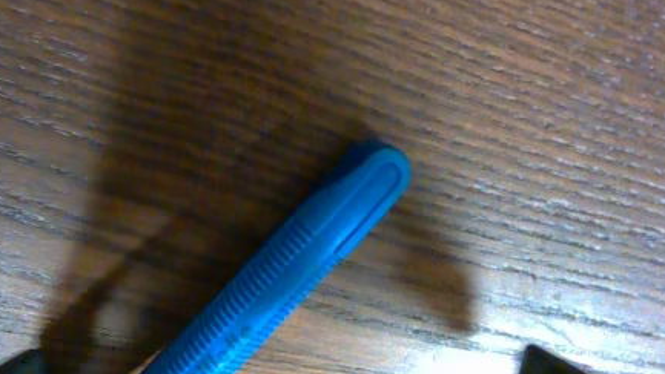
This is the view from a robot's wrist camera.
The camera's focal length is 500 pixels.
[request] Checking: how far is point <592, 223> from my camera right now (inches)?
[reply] Its depth is about 4.1 inches.
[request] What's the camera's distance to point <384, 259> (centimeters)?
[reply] Approximately 9.9 centimeters.
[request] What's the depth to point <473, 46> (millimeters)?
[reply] I'd say 91 millimeters.
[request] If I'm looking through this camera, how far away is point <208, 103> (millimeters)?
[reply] I'd say 85 millimeters.
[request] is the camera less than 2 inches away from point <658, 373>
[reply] no
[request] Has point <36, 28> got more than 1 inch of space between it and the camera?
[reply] yes
